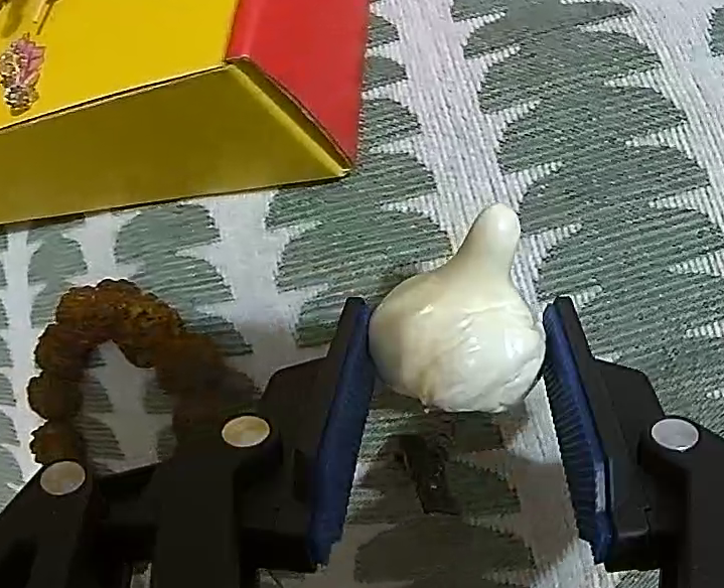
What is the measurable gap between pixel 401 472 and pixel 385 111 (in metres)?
0.095

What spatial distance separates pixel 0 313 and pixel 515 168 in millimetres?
217

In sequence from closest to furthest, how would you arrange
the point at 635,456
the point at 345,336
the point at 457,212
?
the point at 635,456 → the point at 345,336 → the point at 457,212

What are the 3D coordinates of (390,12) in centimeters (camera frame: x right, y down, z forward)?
(0.7, -8.2, 17.0)

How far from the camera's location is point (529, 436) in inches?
5.57

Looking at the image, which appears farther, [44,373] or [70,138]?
[44,373]

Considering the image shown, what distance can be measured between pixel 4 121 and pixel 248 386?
17.6cm

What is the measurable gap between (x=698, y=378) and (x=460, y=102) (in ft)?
0.301

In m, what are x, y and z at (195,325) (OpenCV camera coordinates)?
(-0.048, 0.010, 0.178)

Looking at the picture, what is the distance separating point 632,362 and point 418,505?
0.063 meters

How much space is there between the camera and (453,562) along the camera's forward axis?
0.484ft

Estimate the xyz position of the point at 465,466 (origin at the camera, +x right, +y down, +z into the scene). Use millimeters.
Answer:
(24, 43, 148)

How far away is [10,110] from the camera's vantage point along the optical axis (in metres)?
0.237

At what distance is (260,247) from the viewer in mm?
171

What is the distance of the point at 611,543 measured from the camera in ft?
0.223

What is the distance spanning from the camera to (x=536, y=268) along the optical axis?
14.3 cm

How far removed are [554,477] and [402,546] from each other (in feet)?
0.143

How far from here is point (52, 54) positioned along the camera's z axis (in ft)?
0.766

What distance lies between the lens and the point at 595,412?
0.084m

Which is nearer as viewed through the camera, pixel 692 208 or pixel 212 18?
pixel 692 208

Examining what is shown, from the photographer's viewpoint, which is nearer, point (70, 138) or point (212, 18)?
point (70, 138)

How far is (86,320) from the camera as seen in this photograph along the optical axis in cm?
18.7

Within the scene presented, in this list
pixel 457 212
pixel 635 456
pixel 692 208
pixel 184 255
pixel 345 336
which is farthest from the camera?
pixel 184 255
